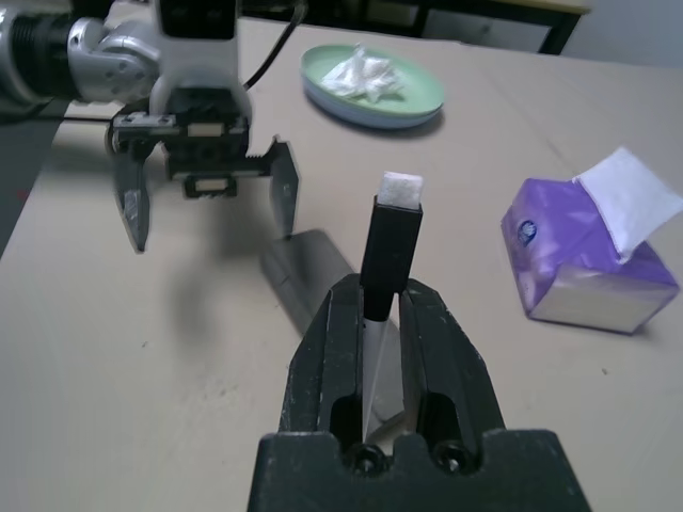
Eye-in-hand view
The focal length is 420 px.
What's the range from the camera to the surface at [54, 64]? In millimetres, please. It's about 284 millimetres away.
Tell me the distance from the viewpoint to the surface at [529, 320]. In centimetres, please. 34.7 centimetres.
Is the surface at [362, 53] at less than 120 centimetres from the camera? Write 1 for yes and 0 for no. 1
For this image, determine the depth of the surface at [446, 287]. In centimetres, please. Maybe 35.8 centimetres.
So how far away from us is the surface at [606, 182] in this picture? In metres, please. Maybe 0.354 metres.
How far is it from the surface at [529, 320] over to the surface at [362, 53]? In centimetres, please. The distance is about 38.5 centimetres.
